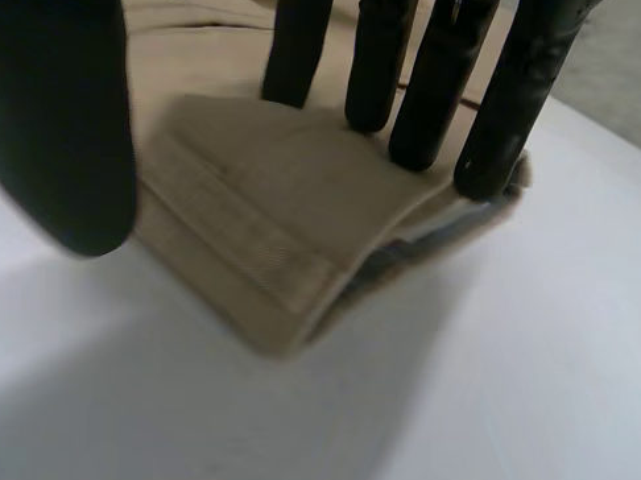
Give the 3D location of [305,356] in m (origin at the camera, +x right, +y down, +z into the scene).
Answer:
(-0.004, 0.029, 0.131)

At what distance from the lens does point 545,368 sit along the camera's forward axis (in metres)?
0.163

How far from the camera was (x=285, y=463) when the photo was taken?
10.8cm

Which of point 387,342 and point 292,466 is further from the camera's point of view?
point 387,342

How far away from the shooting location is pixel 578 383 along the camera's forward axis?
0.535ft

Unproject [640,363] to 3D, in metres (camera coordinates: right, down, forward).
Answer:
(0.111, 0.043, 0.184)

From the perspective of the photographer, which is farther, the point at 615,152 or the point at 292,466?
the point at 615,152

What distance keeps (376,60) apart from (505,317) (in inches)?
3.68

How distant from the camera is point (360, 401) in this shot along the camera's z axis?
12.7 centimetres

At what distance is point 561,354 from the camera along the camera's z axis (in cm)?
17.0

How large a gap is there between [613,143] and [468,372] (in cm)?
44.5

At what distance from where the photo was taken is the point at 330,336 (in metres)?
0.139

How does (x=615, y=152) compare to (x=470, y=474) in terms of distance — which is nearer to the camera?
(x=470, y=474)

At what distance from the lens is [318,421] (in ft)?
0.390

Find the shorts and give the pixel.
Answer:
[245,199]

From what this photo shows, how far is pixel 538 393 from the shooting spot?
0.153 m

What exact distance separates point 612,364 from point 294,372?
0.116 meters
